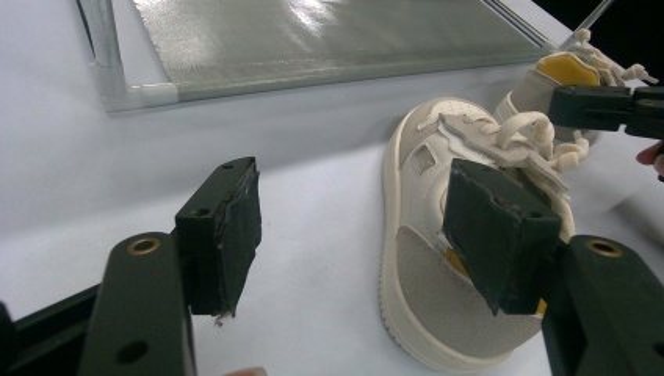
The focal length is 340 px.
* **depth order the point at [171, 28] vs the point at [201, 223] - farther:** the point at [171, 28]
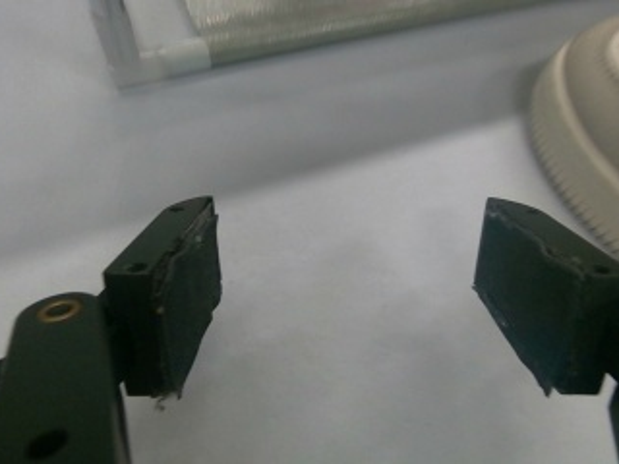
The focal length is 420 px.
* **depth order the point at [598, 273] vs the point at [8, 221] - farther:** the point at [8, 221]
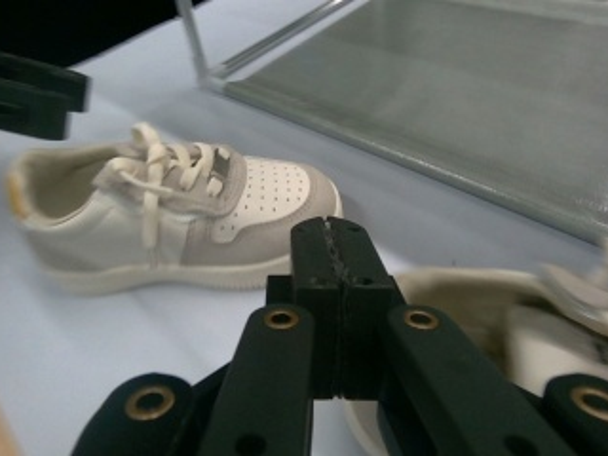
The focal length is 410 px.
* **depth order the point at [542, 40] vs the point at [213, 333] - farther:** the point at [542, 40]
